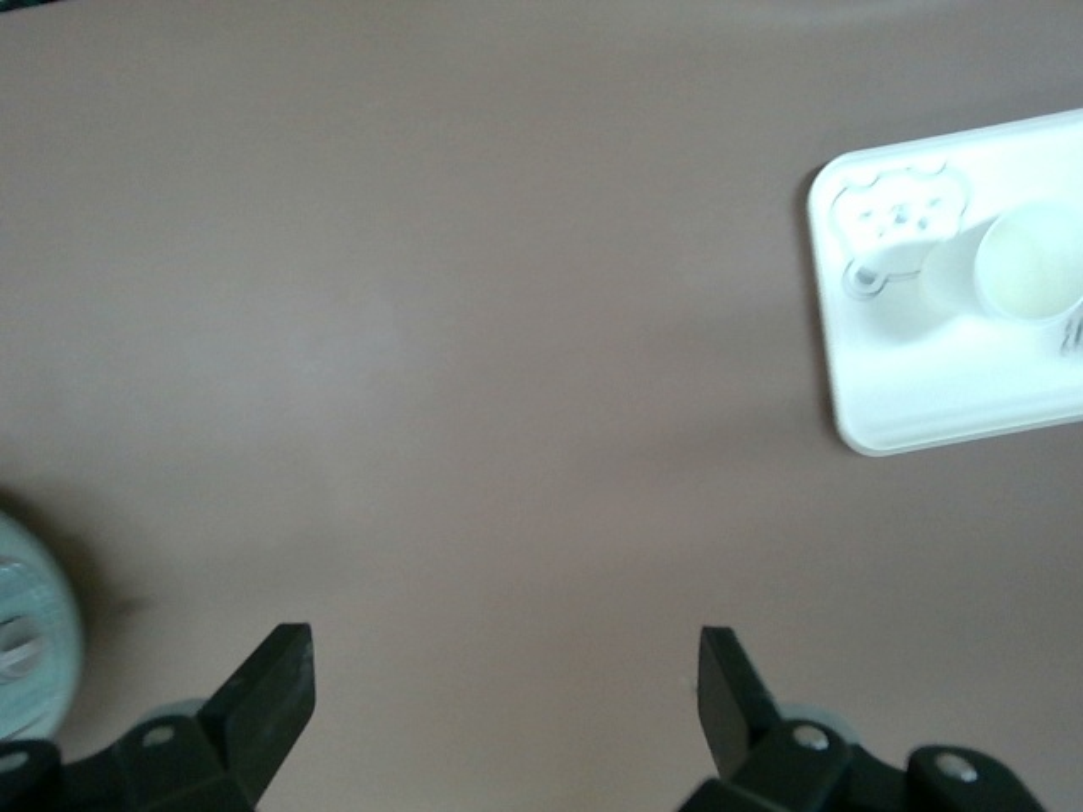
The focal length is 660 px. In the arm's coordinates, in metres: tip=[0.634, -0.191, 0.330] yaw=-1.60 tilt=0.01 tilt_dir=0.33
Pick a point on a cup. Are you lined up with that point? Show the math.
Cup: at (975, 269)
Going straight down, the gripper lands at: (535, 458)
Offset right in the image ≈ 0.307 m
Offset up in the image ≈ 0.132 m
Image right, in the arm's axes = (cos(yaw), sin(yaw)) = (cos(-1.60), sin(-1.60)) = (-0.029, -1.000)
Image up, in the arm's axes = (-sin(yaw), cos(yaw)) = (1.000, -0.029)
Move = offset right · image right + offset up · image up = 0.307 · (-0.029, -1.000) + 0.132 · (1.000, -0.029) = (0.123, -0.311) m
New position = tip + move = (0.634, -0.191) + (0.123, -0.311) = (0.757, -0.502) m
Length of the move = √(0.123² + (-0.311)²) = 0.334 m
Lined up (within 0.02 m)? 0.334 ≥ 0.02, so no
